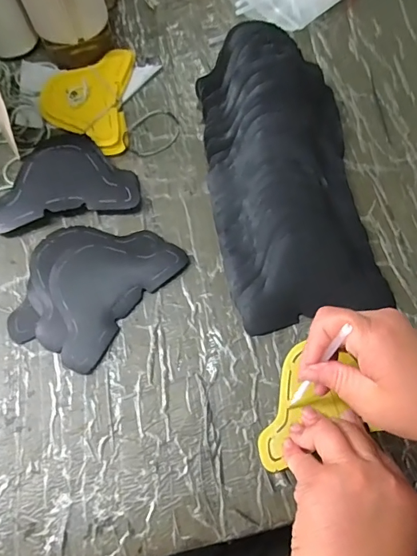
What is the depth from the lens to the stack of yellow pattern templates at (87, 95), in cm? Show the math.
Edge pixels: (112, 49), (112, 155)
Physical size across the line of sight: about 11.5 cm
Apparent size = 155 - 49 = 106 px
Focal length: about 430 px
Depth = focal length * physical size / apparent size = 430 * 11.5 / 106 = 46.7 cm
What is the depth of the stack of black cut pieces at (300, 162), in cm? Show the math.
Edge pixels: (234, 25), (318, 309)
Physical size across the line of sight: about 29.2 cm
Apparent size = sqrt((318 - 234)^2 + (309 - 25)^2) = 296 px
Depth = focal length * physical size / apparent size = 430 * 29.2 / 296 = 42.4 cm
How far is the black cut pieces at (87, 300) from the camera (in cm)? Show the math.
Edge pixels: (149, 231), (44, 348)
Physical size across the line of sight: about 14.1 cm
Apparent size = sqrt((149 - 44)^2 + (348 - 231)^2) = 157 px
Depth = focal length * physical size / apparent size = 430 * 14.1 / 157 = 38.6 cm
